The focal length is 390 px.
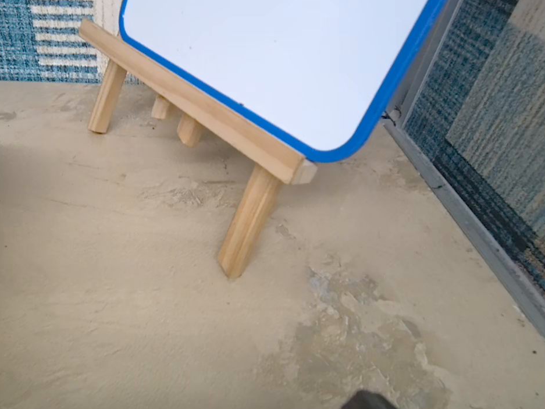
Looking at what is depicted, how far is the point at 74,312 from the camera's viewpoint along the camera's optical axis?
0.669 ft

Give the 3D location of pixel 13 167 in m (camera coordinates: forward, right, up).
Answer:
(0.275, -0.208, 0.028)

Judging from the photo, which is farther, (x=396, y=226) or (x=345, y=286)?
(x=396, y=226)

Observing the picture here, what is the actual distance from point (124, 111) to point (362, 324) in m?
0.272

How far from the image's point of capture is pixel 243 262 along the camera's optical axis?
0.247m

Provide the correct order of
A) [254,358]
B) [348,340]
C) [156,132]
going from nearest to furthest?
[254,358] < [348,340] < [156,132]

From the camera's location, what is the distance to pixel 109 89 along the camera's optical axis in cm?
30.5

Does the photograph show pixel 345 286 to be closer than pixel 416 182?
Yes

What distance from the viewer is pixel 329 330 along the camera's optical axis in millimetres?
243

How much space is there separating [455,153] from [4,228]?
0.425 metres

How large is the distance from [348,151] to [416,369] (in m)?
0.119

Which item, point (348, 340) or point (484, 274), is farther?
point (484, 274)

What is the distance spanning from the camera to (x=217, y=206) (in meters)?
0.296

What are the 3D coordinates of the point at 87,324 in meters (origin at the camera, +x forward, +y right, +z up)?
(0.201, -0.102, -0.063)

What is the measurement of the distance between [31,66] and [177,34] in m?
0.265

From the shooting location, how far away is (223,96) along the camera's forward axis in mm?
237

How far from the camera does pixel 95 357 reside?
0.191m

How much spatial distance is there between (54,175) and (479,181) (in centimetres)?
38.5

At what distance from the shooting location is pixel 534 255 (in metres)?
0.377

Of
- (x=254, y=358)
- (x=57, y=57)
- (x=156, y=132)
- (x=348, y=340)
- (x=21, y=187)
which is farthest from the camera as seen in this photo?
(x=57, y=57)

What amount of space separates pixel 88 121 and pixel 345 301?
0.264m

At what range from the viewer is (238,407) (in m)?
0.196

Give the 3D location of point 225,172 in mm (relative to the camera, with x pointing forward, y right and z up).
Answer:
(328, -41, 25)
